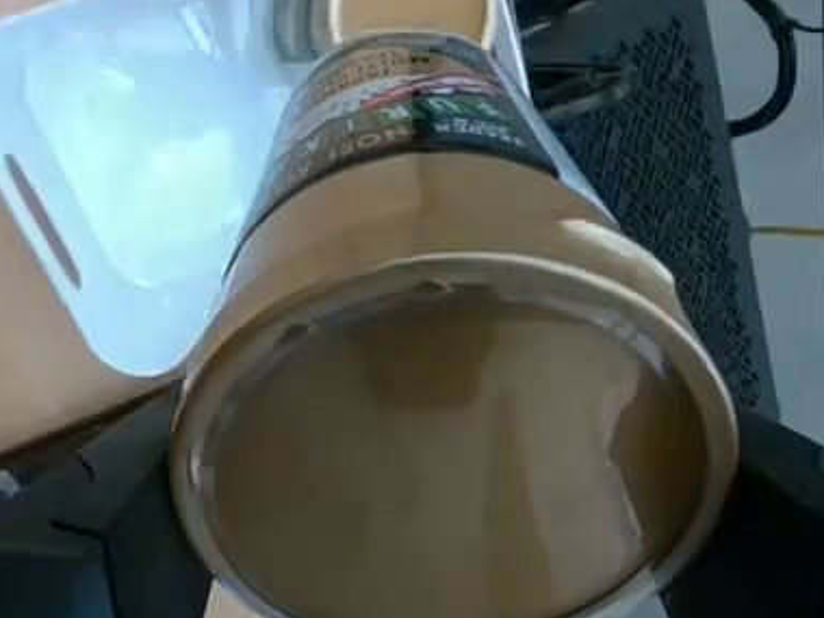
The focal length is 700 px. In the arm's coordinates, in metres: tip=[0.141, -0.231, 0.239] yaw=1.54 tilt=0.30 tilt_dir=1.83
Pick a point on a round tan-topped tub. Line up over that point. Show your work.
Round tan-topped tub: at (441, 387)
Going straight down, the gripper lands at: (413, 388)
Offset right in the image ≈ -0.012 m (as if seen from straight overhead; perspective puts the point's pixel right of the landing spot)
Offset up in the image ≈ 0.018 m
Image right, in the arm's axes = (cos(yaw), sin(yaw)) = (cos(1.54), sin(1.54)) = (0.031, 1.000)
Image up, in the arm's axes = (-sin(yaw), cos(yaw)) = (-1.000, 0.031)
Move = offset right · image right + offset up · image up = -0.012 · (0.031, 1.000) + 0.018 · (-1.000, 0.031) = (-0.018, -0.011) m
New position = tip + move = (0.141, -0.231) + (-0.018, -0.011) = (0.123, -0.242) m
Length of the move = √((-0.018)² + (-0.011)²) = 0.021 m
Lined up before moving (within 0.02 m)? 0.021 ≥ 0.02, so no
